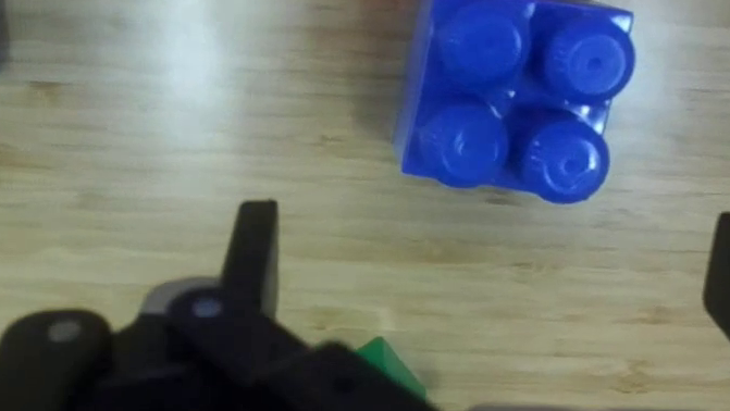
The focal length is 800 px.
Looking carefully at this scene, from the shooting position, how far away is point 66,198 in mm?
305

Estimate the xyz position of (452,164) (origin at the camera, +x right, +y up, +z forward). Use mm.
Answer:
(27, 13, 244)

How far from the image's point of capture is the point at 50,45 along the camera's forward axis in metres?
0.285

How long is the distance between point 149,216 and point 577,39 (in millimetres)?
173

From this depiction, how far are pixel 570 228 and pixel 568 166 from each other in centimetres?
7.5

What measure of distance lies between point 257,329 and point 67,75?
0.211m

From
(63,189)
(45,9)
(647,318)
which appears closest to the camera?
(45,9)

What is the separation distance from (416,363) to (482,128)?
128 millimetres

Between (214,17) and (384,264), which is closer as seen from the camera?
(214,17)

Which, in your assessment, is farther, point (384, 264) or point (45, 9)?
point (384, 264)

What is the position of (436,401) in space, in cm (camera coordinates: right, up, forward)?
(3.0, -8.1, 33.9)

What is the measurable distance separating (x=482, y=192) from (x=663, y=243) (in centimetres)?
7.4

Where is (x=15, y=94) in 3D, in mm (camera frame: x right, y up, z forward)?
(-129, 41, 291)

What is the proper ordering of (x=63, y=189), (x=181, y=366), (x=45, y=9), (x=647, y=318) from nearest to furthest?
(x=181, y=366) < (x=45, y=9) < (x=63, y=189) < (x=647, y=318)

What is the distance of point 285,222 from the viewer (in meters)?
0.310

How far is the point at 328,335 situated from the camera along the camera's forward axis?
0.327m

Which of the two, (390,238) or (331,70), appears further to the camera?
(390,238)

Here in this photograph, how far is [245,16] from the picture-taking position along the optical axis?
28.3cm

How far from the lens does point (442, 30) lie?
23.6 cm

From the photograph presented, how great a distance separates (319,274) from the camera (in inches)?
12.52

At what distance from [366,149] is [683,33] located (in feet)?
0.405

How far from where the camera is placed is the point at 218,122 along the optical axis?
0.971ft

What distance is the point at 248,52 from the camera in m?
0.287
